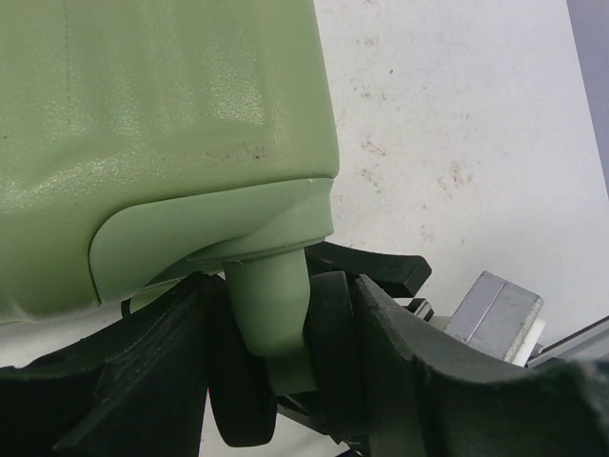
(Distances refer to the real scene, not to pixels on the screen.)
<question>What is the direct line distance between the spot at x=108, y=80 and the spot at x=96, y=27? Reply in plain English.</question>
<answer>The segment joining the spot at x=108, y=80 and the spot at x=96, y=27 has a length of 0.01 meters.</answer>
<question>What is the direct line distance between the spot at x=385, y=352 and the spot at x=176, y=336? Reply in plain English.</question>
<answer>The segment joining the spot at x=385, y=352 and the spot at x=176, y=336 has a length of 0.05 meters.</answer>
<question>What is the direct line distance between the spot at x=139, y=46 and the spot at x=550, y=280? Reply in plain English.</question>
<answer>The segment joining the spot at x=139, y=46 and the spot at x=550, y=280 has a length of 0.54 meters.</answer>
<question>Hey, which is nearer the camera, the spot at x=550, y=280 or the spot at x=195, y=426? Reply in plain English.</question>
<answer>Of the two, the spot at x=550, y=280 and the spot at x=195, y=426, the one nearest the camera is the spot at x=195, y=426.</answer>
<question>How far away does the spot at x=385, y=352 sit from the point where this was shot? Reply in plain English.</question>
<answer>The spot at x=385, y=352 has a depth from the camera of 0.09 meters.</answer>
